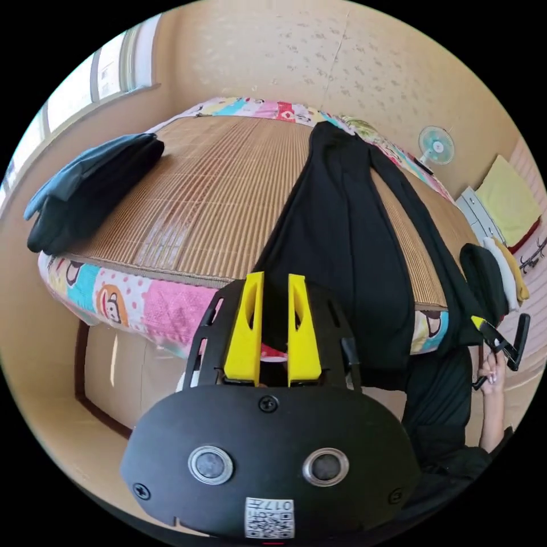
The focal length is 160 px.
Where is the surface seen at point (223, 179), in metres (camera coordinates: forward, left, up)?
(0.308, 0.119, 0.221)

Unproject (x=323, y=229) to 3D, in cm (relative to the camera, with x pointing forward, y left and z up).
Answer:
(26.1, -8.0, 8.4)

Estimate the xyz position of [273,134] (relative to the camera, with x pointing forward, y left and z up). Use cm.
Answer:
(44.2, 1.1, 52.1)

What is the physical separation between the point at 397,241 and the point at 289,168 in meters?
0.308

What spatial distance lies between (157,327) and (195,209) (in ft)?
0.700

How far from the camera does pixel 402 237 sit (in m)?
0.318

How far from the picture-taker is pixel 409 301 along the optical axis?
216 mm

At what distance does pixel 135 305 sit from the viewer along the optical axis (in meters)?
0.178

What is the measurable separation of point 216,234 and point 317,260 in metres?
0.164

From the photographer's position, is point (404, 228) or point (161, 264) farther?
point (404, 228)

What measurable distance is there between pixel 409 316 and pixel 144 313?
40.9 centimetres

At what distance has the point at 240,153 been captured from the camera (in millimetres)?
363

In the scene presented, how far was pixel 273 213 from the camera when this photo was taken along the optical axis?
0.279 metres

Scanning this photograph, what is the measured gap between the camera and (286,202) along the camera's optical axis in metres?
0.285

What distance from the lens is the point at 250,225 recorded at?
260mm

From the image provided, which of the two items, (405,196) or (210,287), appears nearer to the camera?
(210,287)

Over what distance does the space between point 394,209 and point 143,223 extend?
0.606m

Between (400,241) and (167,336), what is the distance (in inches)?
19.39

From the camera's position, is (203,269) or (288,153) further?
(288,153)

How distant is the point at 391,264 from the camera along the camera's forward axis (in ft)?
0.811

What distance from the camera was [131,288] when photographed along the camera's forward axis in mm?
185
